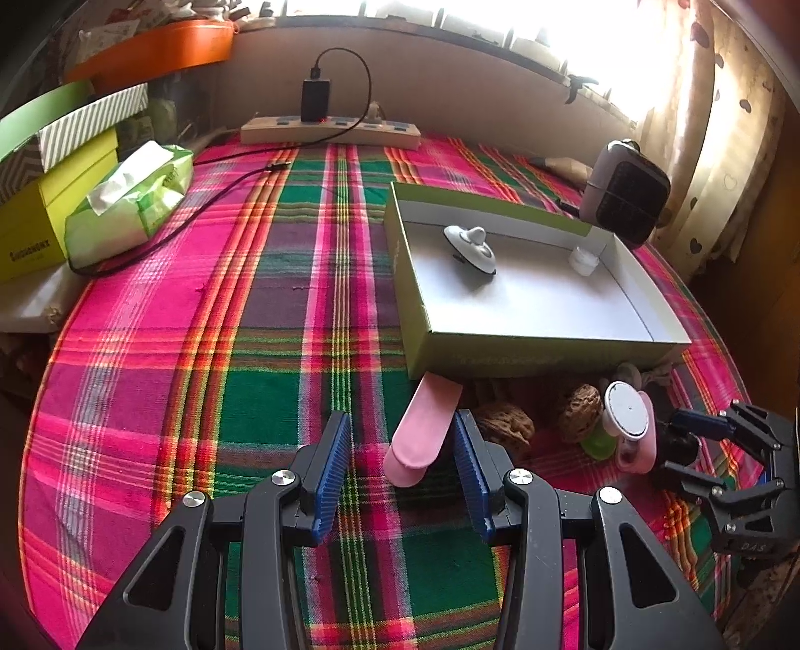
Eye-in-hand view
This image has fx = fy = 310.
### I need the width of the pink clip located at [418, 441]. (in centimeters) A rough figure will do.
About 2 centimeters

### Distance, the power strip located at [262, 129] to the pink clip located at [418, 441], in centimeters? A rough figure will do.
About 43 centimeters

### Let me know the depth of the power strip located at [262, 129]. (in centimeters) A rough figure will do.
About 32 centimeters

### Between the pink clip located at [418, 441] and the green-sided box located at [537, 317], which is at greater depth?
The green-sided box

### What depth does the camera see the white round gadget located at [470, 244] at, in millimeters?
About 192 millimeters

